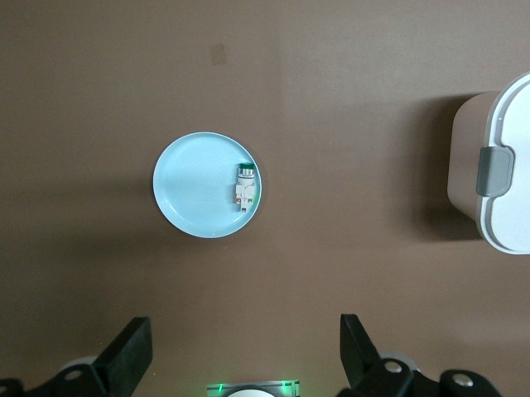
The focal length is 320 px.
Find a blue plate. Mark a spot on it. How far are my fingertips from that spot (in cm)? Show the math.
Where the fingertips would meet: at (247, 322), depth ≈ 16.4 cm
Blue plate: at (195, 169), depth ≈ 55.4 cm
Forward = object depth − fingertip depth = 55.4 − 16.4 = 39.0 cm
Right of the fingertips ≈ -11.4 cm
Down from the fingertips ≈ -11.7 cm
Distance = √(forward² + right² + down²) = √(39.0² + (-11.4)² + (-11.7)²) = 42.3 cm
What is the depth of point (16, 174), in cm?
55.9
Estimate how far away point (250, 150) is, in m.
0.55
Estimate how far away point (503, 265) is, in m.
0.60
